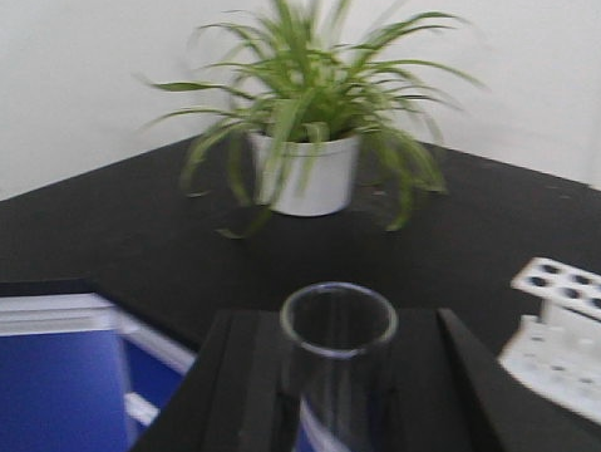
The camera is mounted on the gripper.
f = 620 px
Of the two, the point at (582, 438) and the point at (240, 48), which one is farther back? The point at (240, 48)
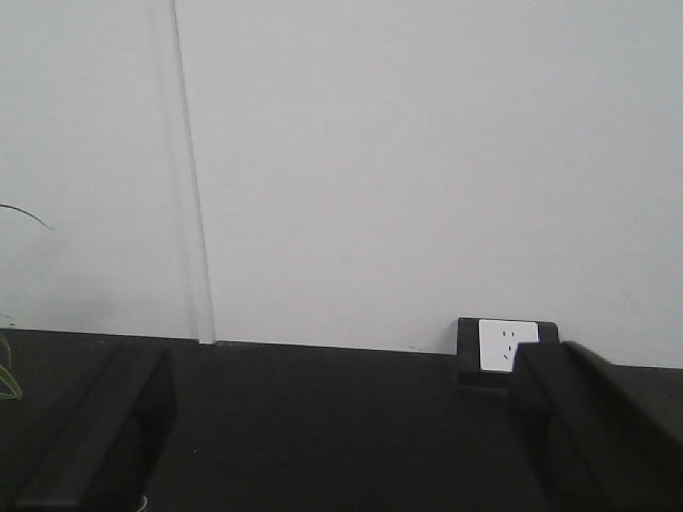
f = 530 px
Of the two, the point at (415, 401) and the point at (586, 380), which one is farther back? The point at (415, 401)
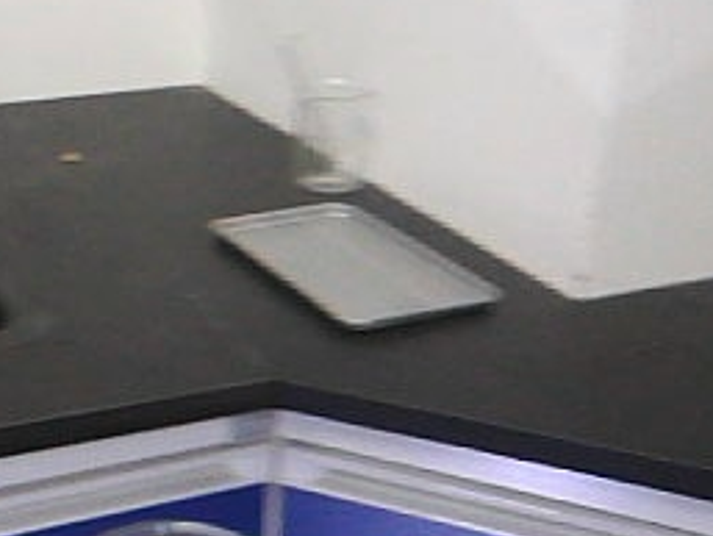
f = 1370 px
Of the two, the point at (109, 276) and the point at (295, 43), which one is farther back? The point at (295, 43)
